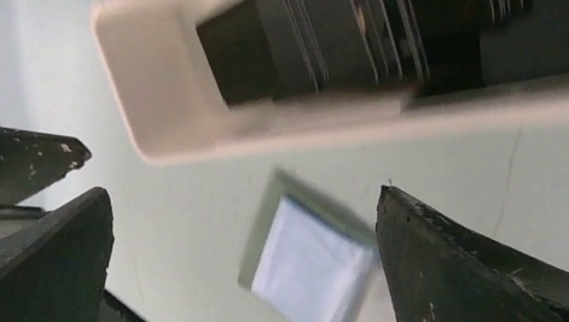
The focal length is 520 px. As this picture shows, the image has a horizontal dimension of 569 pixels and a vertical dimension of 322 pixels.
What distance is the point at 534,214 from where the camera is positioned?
25.8 centimetres

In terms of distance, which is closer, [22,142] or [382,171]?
[22,142]

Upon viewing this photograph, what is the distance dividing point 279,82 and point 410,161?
8.2cm

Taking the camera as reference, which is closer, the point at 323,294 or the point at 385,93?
the point at 385,93

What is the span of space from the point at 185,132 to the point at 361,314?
163 millimetres

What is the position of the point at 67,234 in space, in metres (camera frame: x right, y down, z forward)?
(-0.046, 0.016, 0.108)

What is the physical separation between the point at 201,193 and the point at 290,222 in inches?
3.03

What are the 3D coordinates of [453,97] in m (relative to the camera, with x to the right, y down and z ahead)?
(0.066, -0.025, 0.207)

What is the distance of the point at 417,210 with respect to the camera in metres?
0.12

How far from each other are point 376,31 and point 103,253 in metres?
0.15

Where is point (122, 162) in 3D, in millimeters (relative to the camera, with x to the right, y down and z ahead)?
(-135, 1, 424)

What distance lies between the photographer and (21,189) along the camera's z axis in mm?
234

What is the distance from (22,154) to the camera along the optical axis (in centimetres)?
22.5

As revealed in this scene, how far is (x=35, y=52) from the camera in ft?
1.42

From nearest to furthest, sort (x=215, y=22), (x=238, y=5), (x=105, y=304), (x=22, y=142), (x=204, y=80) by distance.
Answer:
(x=22, y=142) → (x=238, y=5) → (x=215, y=22) → (x=204, y=80) → (x=105, y=304)

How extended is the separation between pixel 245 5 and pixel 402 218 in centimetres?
19.2

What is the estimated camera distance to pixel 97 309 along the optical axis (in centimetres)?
13.2

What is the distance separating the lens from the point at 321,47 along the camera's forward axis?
25.7 cm

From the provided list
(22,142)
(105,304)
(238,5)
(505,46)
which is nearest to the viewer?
(505,46)

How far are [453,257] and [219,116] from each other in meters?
0.26

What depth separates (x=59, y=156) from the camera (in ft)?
0.75

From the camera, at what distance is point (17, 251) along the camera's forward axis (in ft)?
0.30
